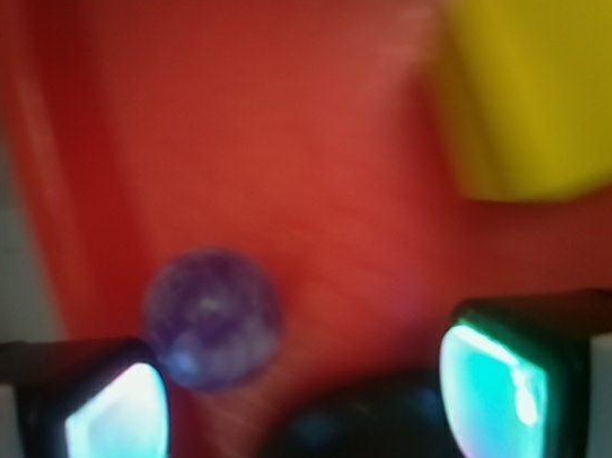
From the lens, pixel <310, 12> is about 80 millimeters away.
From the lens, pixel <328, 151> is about 81 millimeters away.
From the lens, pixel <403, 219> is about 79 millimeters away.
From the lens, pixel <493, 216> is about 75 millimeters away.
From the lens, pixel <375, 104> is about 79 millimeters away.
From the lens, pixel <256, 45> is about 82 millimeters away.
